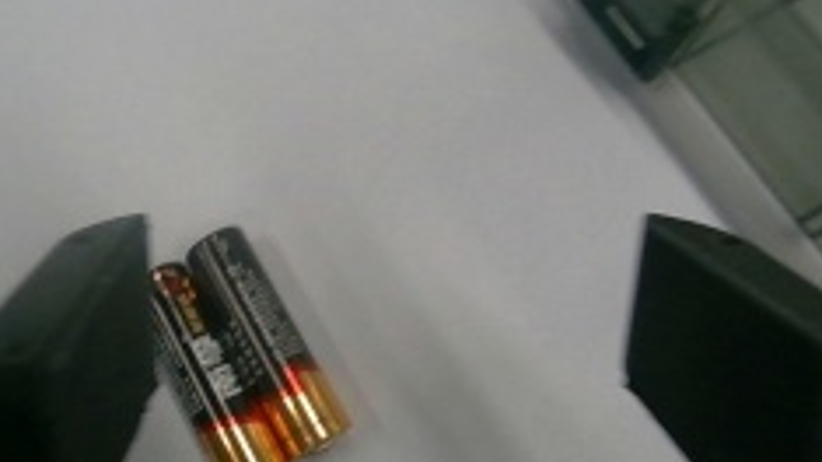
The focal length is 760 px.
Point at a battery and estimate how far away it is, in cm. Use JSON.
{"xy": [309, 421], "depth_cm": 15.0}
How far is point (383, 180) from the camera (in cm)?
17.7
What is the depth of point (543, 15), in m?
0.187
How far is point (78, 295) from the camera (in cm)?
7.7
